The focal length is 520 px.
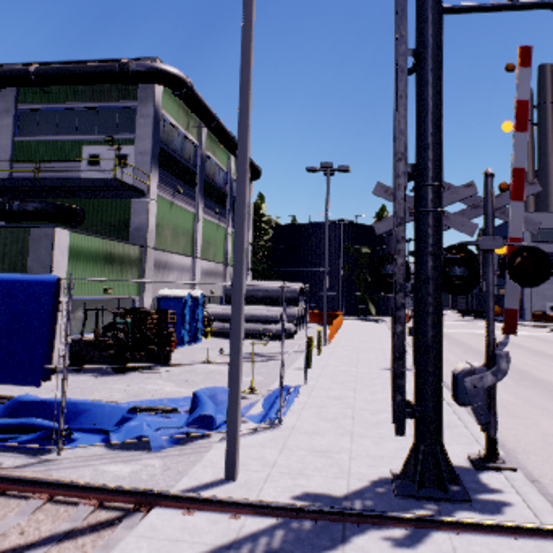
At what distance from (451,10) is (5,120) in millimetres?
26528

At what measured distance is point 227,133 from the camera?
35055mm

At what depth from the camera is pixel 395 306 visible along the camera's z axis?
7.81 meters

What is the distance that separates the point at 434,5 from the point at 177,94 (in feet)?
70.1

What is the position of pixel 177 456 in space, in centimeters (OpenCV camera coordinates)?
(-180, 323, 965)

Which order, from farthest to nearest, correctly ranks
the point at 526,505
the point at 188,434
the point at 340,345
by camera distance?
the point at 340,345
the point at 188,434
the point at 526,505

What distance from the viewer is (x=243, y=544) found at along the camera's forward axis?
20.2 feet

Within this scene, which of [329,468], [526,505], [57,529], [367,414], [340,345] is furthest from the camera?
[340,345]

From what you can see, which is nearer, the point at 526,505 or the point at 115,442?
the point at 526,505

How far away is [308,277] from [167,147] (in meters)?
41.1

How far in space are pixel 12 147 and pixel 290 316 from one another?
67.3ft

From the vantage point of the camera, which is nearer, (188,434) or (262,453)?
(262,453)

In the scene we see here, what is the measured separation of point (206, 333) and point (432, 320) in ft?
86.2

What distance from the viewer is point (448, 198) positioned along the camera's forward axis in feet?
28.3

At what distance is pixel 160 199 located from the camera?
28353 mm

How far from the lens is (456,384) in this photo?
9.10 m

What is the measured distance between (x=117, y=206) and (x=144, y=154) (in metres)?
3.05

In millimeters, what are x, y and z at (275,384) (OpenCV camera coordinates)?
(-18, 3312, 16515)

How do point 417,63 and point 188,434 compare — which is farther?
point 188,434

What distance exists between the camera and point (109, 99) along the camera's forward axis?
1066 inches

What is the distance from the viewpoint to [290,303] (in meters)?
38.4

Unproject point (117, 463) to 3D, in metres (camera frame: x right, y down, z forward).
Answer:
(-2.75, 3.19, 9.22)

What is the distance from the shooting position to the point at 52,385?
16.0 metres
